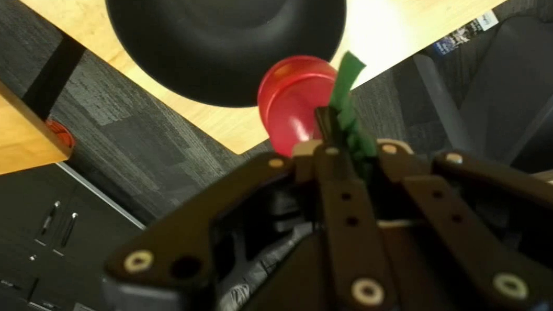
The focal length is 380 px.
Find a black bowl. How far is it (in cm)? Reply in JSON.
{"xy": [205, 42], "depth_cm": 34.0}
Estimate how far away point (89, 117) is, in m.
1.396
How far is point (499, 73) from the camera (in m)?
1.046
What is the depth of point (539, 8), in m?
1.060
